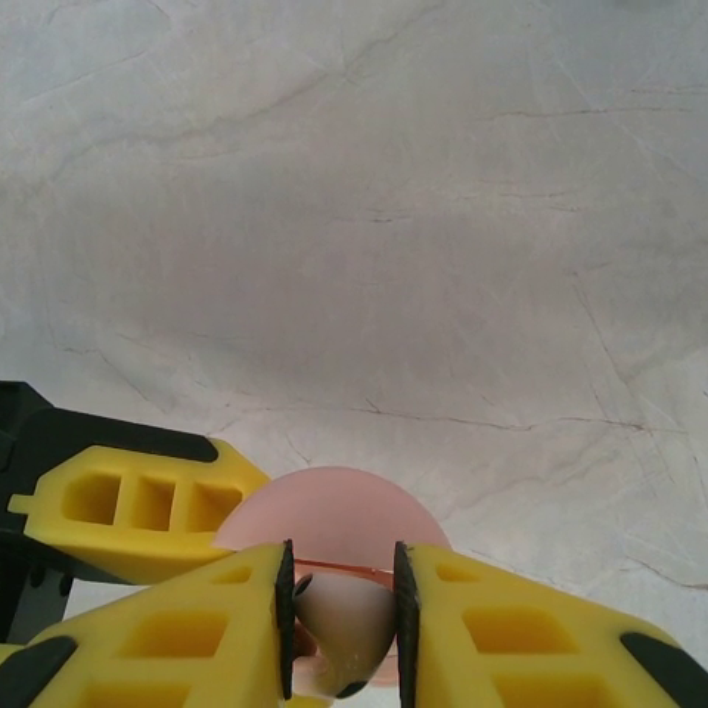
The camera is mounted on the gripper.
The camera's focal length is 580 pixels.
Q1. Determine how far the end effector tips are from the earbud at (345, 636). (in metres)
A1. 0.01 m

